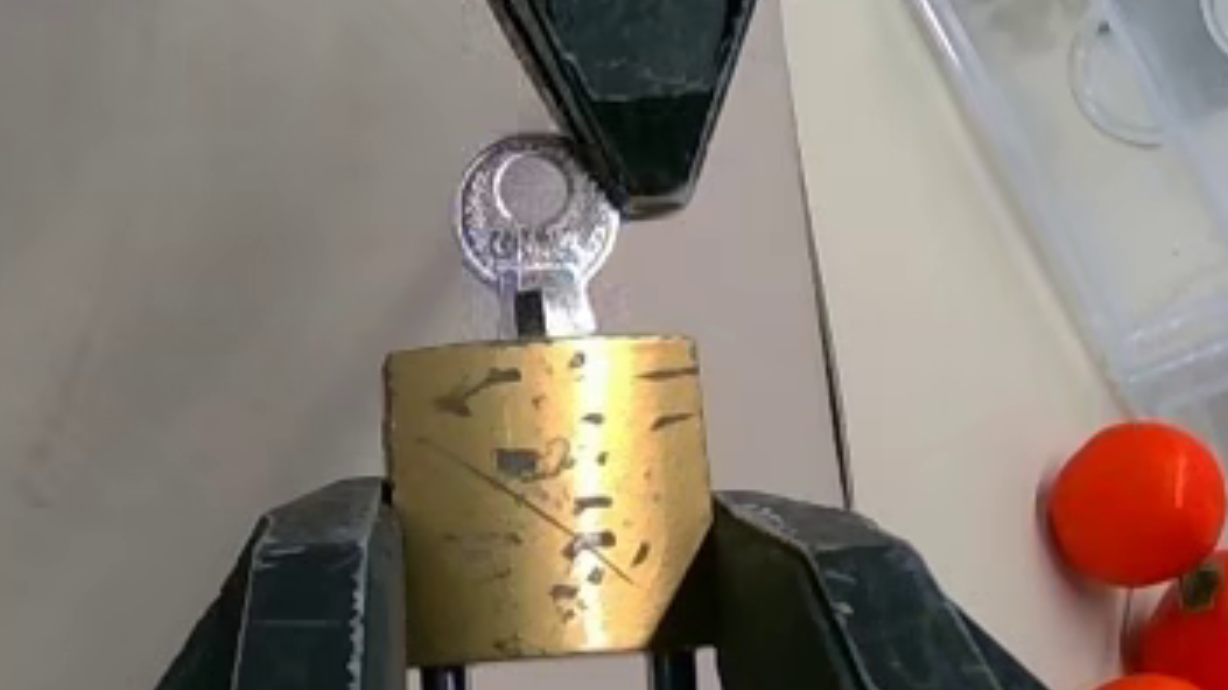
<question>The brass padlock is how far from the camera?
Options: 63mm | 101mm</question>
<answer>101mm</answer>
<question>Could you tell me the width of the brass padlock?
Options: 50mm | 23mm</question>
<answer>23mm</answer>
